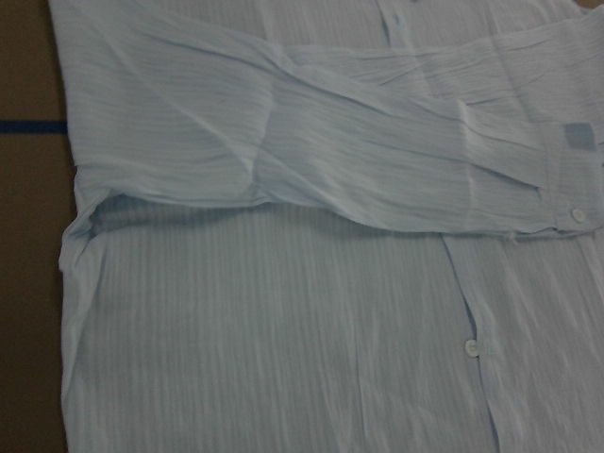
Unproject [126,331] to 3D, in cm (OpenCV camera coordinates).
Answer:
(-10.4, 6.1, 25.9)

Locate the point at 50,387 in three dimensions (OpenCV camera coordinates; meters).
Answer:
(-0.139, 0.088, 0.242)

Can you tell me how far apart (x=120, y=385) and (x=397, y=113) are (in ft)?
0.938

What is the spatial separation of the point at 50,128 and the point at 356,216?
21.4cm

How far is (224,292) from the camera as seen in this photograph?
280mm

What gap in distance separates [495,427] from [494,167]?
0.673ft

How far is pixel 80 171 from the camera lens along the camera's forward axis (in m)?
0.277

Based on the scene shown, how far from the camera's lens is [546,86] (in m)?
0.437

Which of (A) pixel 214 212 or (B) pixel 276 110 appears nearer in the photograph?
(A) pixel 214 212

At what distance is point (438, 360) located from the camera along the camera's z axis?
0.304 m

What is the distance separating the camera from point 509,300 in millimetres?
336

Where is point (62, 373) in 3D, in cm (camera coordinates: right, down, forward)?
(-13.4, 8.1, 24.5)

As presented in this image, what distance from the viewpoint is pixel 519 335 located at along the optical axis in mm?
330

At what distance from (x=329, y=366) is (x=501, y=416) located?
130 mm

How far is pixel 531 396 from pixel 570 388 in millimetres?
38

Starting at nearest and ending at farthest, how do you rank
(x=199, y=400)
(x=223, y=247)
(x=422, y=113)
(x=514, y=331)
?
(x=199, y=400), (x=223, y=247), (x=514, y=331), (x=422, y=113)

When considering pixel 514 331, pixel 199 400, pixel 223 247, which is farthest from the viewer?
pixel 514 331

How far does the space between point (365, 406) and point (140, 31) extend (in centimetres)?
31.0

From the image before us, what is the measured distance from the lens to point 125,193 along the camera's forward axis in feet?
0.924

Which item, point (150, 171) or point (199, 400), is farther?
point (150, 171)

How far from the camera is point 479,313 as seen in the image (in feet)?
1.062

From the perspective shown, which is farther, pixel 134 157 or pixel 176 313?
pixel 134 157

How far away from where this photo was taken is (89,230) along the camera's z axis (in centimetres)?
26.9
